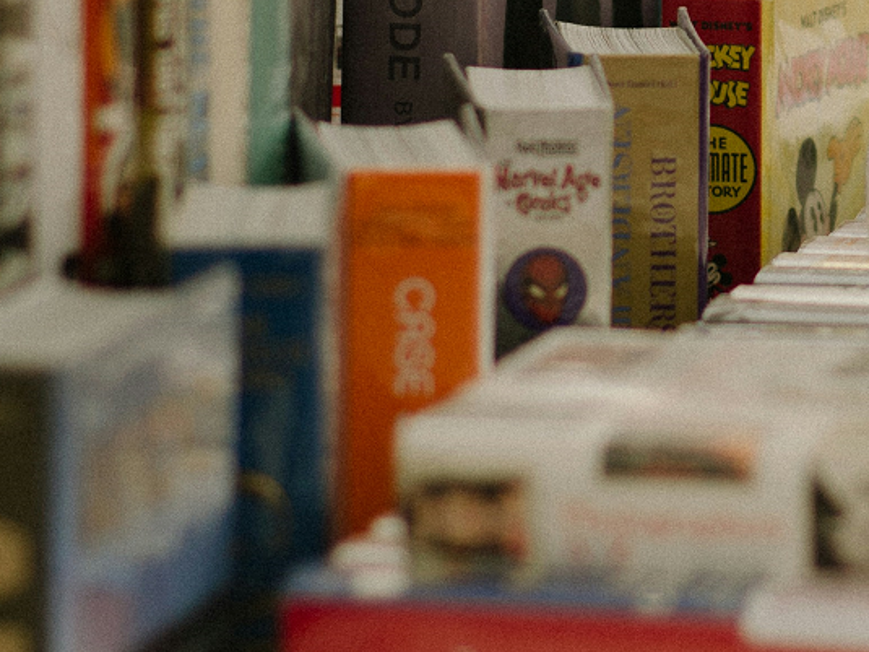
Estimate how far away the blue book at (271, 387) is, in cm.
365.2
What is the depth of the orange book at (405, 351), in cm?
368.2
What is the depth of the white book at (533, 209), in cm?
375.8
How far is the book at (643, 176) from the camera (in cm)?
384.5
